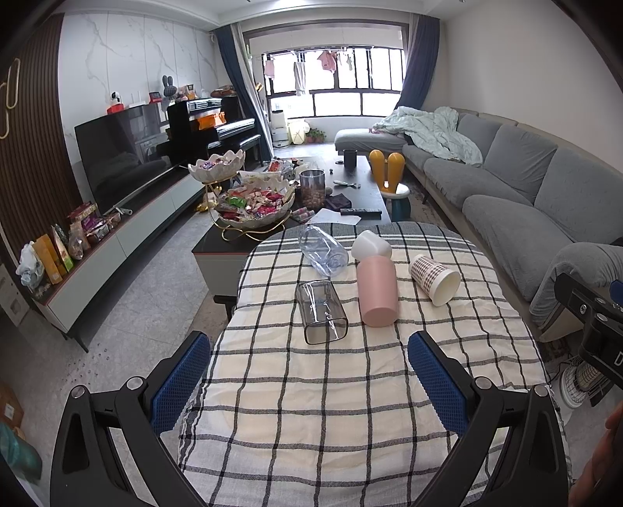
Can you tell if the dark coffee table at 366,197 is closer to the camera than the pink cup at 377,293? No.
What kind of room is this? A living room
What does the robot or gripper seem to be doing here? It seems to be getting ready to pick up or arrange the cups lying in front of it.
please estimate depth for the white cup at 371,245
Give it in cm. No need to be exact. 46 cm.
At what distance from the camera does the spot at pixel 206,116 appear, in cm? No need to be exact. 193 cm.
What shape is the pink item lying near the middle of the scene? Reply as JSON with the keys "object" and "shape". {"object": "pink cup", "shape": "cylindrical"}
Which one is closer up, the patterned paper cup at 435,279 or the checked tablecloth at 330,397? The checked tablecloth.
